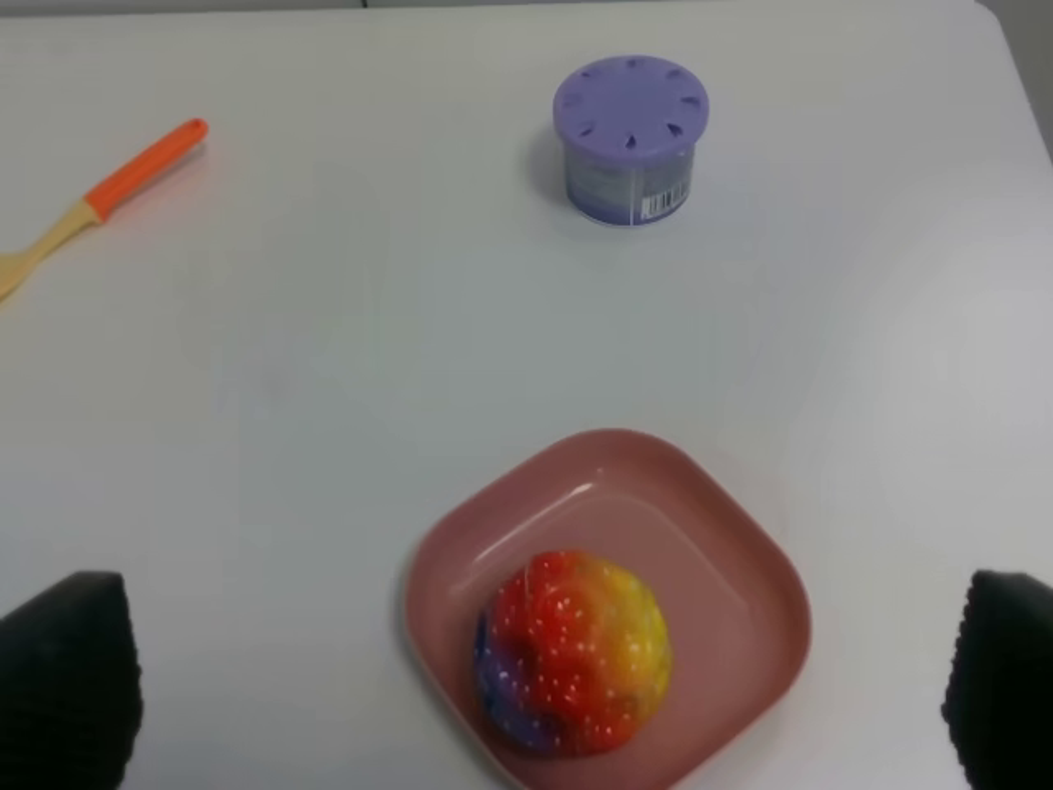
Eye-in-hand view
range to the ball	31.7 cm
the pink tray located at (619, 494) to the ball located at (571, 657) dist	11.0 cm
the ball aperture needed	6.6 cm
